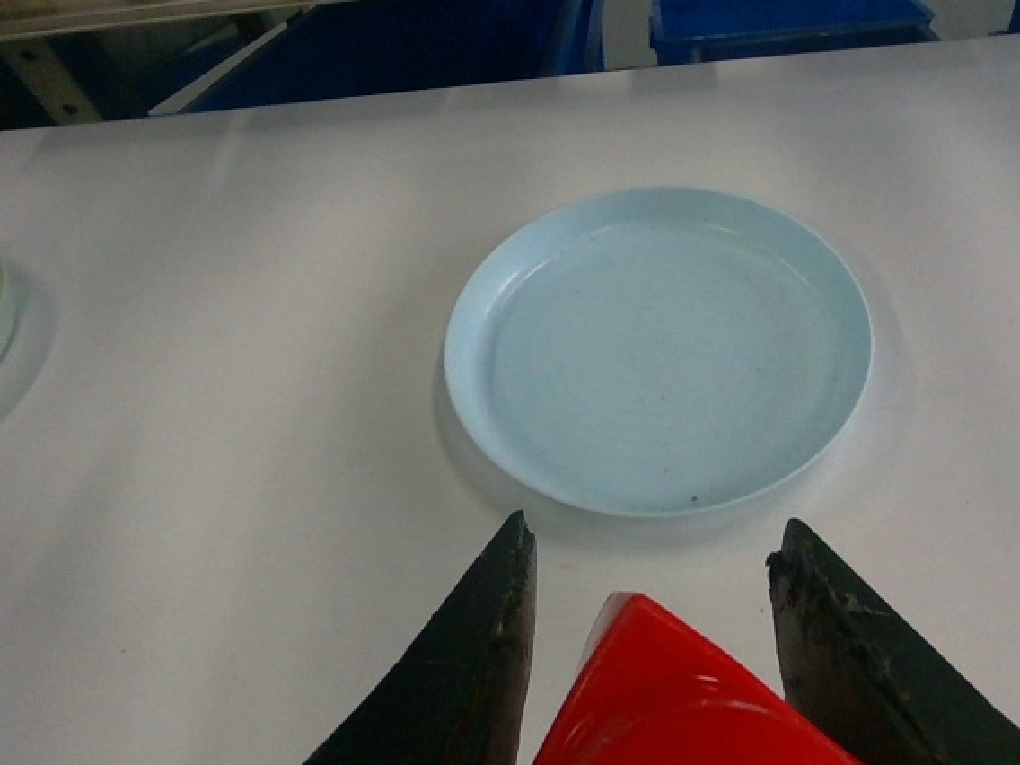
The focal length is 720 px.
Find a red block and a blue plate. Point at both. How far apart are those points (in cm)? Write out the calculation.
Red block: at (674, 712), depth ≈ 6.7 cm
Blue plate: at (659, 367), depth ≈ 32.7 cm
Offset in the image plane ≈ 4.4 cm
Depth offset = 32.7 − 6.7 = 26.0 cm
Total distance = √(offset in the image plane² + depth offset²) = √(4.4² + 26.0²) = 26.4 cm
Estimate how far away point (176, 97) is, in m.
0.70
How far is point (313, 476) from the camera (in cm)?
31.7
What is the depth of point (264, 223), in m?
0.43
